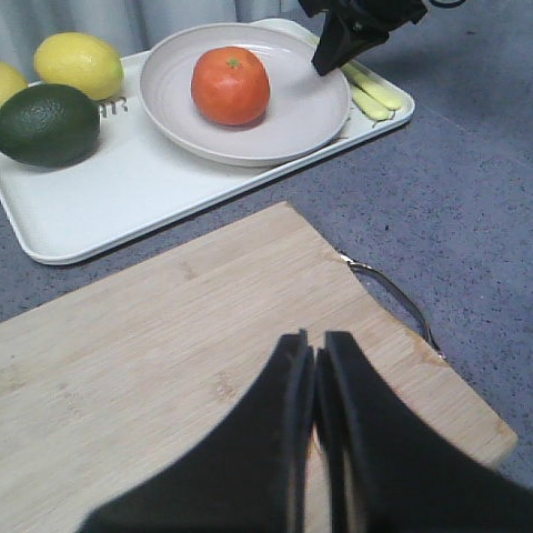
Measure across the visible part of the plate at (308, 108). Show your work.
Actual size ≈ 20.6 cm
Edges: (140, 79), (348, 111)
Apparent size = √((348 − 140)² + (111 − 79)²) = 210 px
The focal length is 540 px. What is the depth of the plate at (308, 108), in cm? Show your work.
Depth = focal length × actual size ÷ apparent size = 540 × 20.6 ÷ 210 = 53.0 cm
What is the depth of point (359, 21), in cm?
49.5
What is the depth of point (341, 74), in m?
0.56
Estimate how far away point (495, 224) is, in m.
0.44
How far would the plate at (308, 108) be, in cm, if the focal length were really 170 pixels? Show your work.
Depth = focal length × actual size ÷ apparent size = 170 × 20.6 ÷ 210 = 16.7 cm
